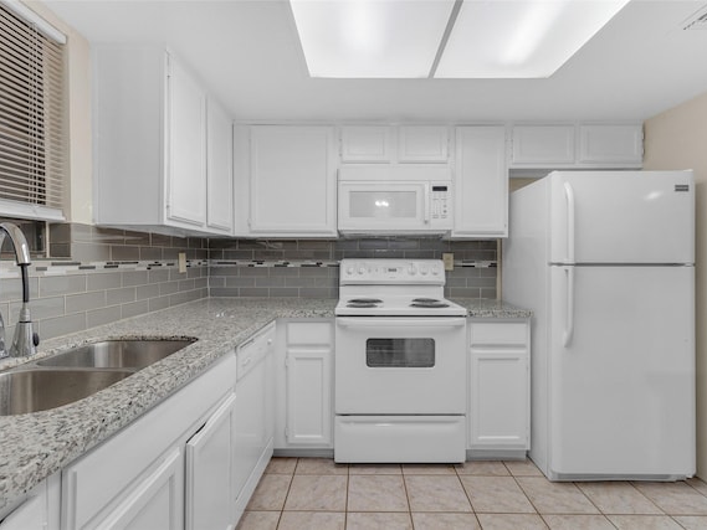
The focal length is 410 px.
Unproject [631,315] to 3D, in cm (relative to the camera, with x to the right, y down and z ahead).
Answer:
(149, 27, 220)

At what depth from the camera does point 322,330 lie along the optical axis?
8.15 feet

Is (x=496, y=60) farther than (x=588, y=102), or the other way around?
(x=588, y=102)

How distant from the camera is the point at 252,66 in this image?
1978mm

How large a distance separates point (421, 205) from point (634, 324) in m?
1.37

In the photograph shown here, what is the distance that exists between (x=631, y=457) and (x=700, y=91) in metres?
2.03

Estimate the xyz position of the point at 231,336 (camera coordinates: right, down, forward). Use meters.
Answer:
(-0.49, 0.29, 1.67)

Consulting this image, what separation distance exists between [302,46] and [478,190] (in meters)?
1.50

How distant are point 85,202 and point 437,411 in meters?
2.09

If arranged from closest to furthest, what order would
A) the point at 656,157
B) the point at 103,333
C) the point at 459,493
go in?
the point at 103,333
the point at 459,493
the point at 656,157

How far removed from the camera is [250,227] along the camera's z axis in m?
2.77

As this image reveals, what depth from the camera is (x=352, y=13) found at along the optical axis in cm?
157

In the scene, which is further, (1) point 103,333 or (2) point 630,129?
(2) point 630,129

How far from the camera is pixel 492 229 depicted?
2753 mm

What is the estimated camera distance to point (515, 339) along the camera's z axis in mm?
2468

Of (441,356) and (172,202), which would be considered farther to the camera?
(441,356)

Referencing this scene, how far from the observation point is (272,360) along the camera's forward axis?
7.88ft

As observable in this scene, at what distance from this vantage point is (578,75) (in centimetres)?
204

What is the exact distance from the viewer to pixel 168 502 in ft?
3.74

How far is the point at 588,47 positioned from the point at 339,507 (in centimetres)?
240

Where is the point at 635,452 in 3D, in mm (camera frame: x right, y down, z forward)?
(1523, 1013, 2211)

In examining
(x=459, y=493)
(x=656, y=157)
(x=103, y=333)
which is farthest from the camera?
(x=656, y=157)

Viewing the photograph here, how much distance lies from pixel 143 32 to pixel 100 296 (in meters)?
1.15
